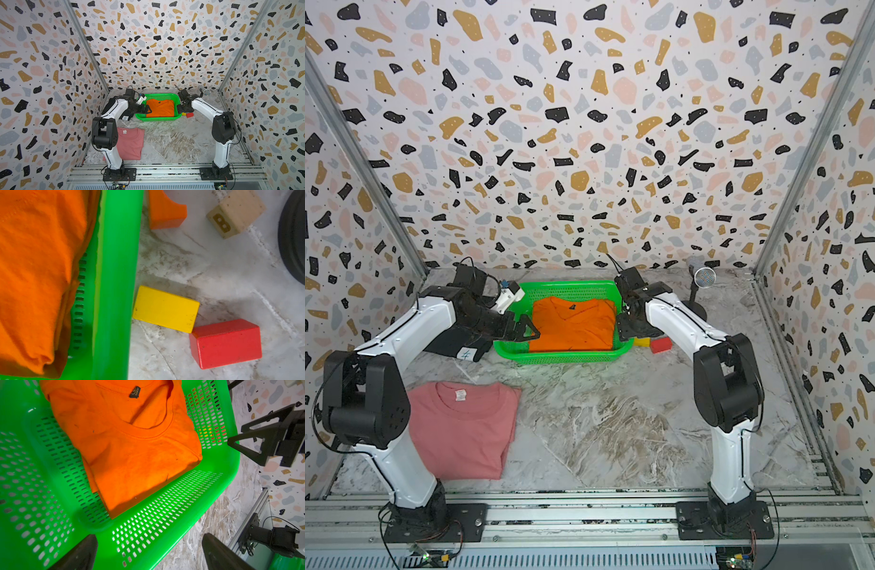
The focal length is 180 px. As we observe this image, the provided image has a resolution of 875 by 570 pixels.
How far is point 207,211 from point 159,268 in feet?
0.228

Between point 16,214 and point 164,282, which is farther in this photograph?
point 164,282

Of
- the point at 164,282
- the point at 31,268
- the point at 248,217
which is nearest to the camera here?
the point at 31,268

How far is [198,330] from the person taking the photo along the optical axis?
171 millimetres

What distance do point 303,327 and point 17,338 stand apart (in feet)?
0.888

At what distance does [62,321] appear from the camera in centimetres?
14.0

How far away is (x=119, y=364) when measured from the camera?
0.072m

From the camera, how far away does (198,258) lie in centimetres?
18.0

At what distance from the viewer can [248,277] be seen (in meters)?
0.184

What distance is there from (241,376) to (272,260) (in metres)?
0.119

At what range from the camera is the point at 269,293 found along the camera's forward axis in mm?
186

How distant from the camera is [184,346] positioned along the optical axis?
0.183 meters

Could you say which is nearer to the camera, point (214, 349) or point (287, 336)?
point (214, 349)

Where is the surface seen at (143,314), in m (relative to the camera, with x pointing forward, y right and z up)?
(0.163, -0.008, -0.025)

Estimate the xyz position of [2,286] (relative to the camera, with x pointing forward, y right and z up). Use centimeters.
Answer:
(12.8, -11.0, -0.2)

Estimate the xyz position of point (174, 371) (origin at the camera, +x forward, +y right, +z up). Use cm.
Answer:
(18.3, 2.2, -8.6)

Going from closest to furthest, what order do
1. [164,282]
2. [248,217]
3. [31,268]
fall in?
[31,268]
[248,217]
[164,282]

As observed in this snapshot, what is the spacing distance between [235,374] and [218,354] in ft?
0.184

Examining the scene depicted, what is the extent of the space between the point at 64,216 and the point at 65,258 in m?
0.029

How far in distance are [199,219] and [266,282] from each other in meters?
0.093

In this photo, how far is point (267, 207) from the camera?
0.182 m

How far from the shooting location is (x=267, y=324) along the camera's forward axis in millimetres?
188

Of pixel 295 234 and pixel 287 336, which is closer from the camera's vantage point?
pixel 295 234
